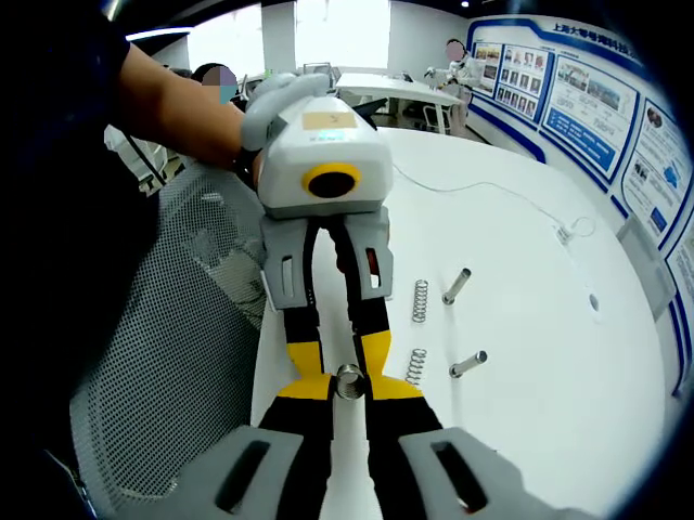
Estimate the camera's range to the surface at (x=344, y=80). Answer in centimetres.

185.6

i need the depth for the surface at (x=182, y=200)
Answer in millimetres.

204

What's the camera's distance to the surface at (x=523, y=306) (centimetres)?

26.2

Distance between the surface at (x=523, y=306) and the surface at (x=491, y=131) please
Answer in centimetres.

365.4

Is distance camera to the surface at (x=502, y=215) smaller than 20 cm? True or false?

false

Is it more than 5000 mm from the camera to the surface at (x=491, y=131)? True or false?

false

